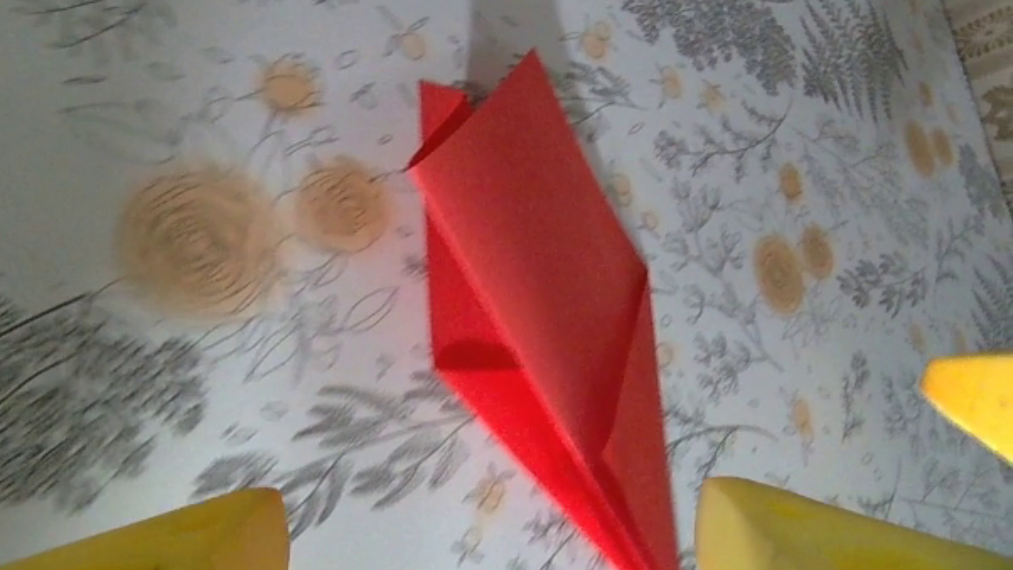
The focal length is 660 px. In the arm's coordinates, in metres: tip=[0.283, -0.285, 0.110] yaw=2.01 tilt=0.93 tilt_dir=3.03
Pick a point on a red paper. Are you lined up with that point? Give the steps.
Red paper: at (538, 284)
Going straight down, the gripper lands at: (281, 499)
Gap right in the picture: about 0.062 m
Gap up in the picture: about 0.059 m
Picture right, in the arm's axes = (cos(yaw), sin(yaw)) = (cos(2.01), sin(2.01)) = (-0.425, 0.905)
Picture up, in the arm's axes = (-sin(yaw), cos(yaw)) = (-0.905, -0.425)
Move = gap right * picture right + gap up * picture up = 0.062 * (-0.425, 0.905) + 0.059 * (-0.905, -0.425) = (-0.080, 0.031) m
New position = tip + move = (0.283, -0.285) + (-0.080, 0.031) = (0.203, -0.254) m
Distance to move = sqrt((-0.080)^2 + 0.031^2) = 0.086 m
Lined up (within 0.02 m)? 0.086 >= 0.02, so no
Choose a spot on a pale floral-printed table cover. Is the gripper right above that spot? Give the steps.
Pale floral-printed table cover: at (198, 48)
Going straight down, the gripper lands at: (281, 499)
Gap right in the picture: about -0.034 m
Gap up in the picture: about 0.119 m
Picture right, in the arm's axes = (cos(yaw), sin(yaw)) = (cos(2.01), sin(2.01)) = (-0.425, 0.905)
Picture up, in the arm's axes = (-sin(yaw), cos(yaw)) = (-0.905, -0.425)
Move = gap right * picture right + gap up * picture up = -0.034 * (-0.425, 0.905) + 0.119 * (-0.905, -0.425) = (-0.093, -0.081) m
New position = tip + move = (0.283, -0.285) + (-0.093, -0.081) = (0.190, -0.366) m
Distance to move = sqrt((-0.093)^2 + (-0.081)^2) = 0.123 m
Lined up (within 0.02 m)? 0.123 >= 0.02, so no
